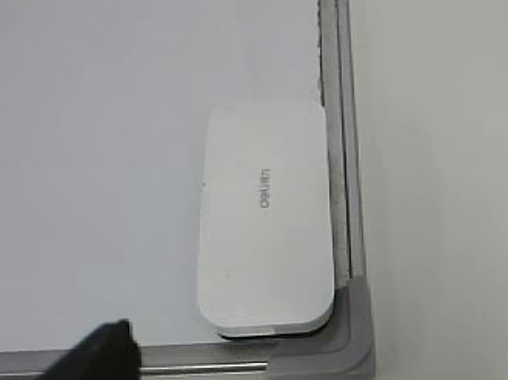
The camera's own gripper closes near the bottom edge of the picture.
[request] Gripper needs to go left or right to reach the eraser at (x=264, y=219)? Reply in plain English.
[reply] To reach the eraser at (x=264, y=219), the hand has to go left.
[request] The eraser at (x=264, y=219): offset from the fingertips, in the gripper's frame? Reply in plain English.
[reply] Measured from the fingertips in gripper coordinates, the eraser at (x=264, y=219) lies 0.027 m to the left, 0.071 m down and 0.213 m forward.
